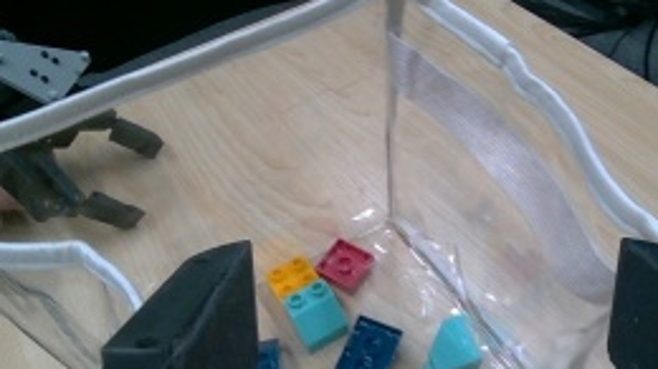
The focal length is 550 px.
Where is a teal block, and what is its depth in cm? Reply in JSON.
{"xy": [317, 314], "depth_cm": 36.1}
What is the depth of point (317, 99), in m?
0.534
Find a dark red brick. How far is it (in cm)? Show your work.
Pixel: (345, 264)
Edge pixels: (326, 252), (366, 279)
Size in pixels = √((366 - 326)² + (279 - 252)²) = 48 px
True size ≈ 3.7 cm
Distance = focal length · true size / size in pixels = 550 · 3.7 / 48 = 42.4 cm
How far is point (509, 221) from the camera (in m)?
0.435
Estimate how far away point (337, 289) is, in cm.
40.0
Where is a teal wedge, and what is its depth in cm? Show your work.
Pixel: (454, 350)
Edge pixels: (431, 351), (479, 351)
Size in pixels = 479 - 431 = 48 px
True size ≈ 2.9 cm
Distance = focal length · true size / size in pixels = 550 · 2.9 / 48 = 33.2 cm
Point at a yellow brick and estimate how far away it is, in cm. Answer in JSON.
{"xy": [289, 274], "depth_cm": 38.4}
